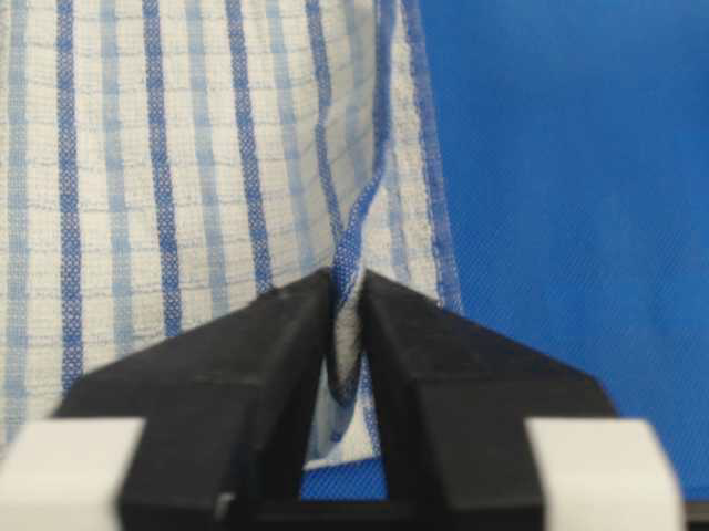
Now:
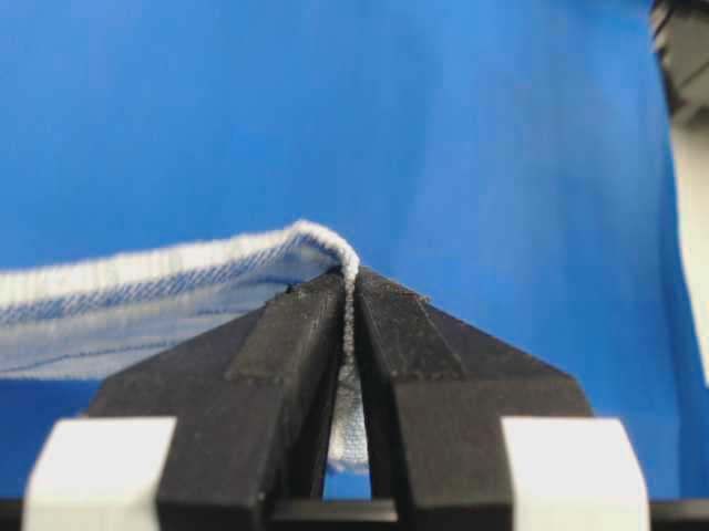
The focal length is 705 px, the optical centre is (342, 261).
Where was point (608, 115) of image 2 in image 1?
out of view
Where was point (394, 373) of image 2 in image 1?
on the gripper
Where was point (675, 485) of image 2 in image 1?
out of view
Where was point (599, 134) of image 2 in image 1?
out of view
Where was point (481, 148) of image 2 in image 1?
out of view
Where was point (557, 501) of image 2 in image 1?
on the gripper
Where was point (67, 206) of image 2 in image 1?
out of view
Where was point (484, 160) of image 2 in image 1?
out of view
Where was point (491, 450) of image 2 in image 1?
on the gripper
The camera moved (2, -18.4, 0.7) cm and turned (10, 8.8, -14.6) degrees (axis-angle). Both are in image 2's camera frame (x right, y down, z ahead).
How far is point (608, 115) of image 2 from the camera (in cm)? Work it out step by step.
In image 1: out of view, so can't triangulate
Depth by eye ≈ 44.4 cm
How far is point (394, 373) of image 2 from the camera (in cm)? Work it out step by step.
In image 1: it moves with the camera, so can't triangulate
Depth by eye ≈ 9.5 cm
